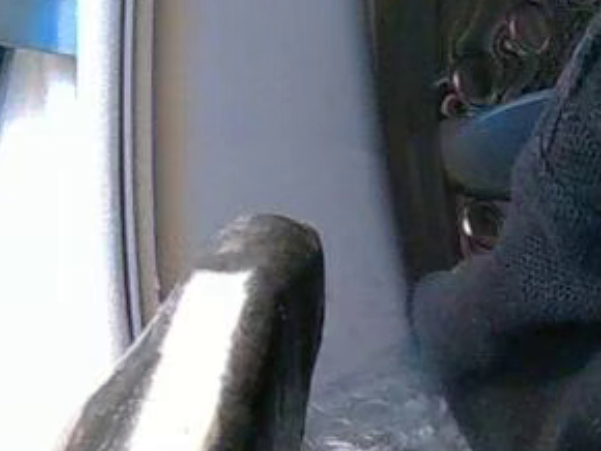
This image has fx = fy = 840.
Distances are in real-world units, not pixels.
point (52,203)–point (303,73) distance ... 8.1 cm.
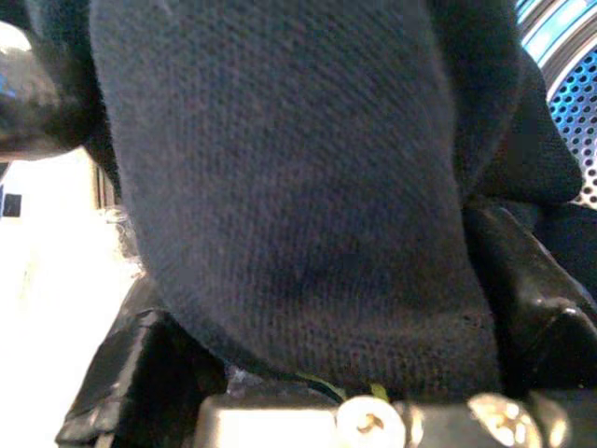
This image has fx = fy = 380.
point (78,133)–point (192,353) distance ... 4.3 cm.
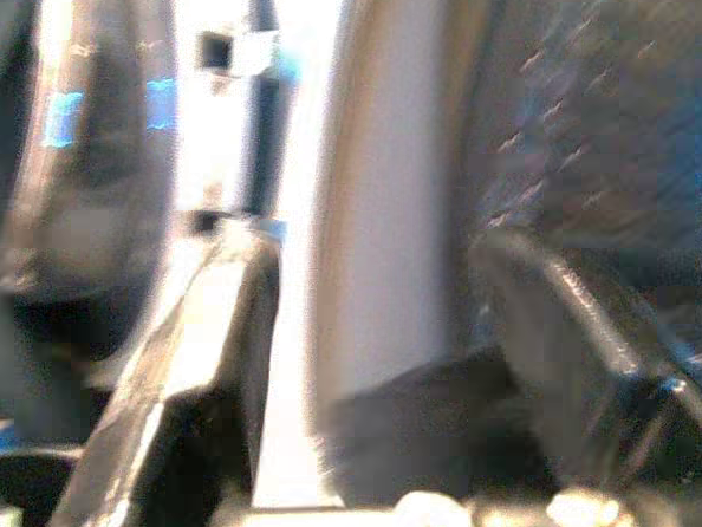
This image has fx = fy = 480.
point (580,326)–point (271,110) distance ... 20.7 cm.
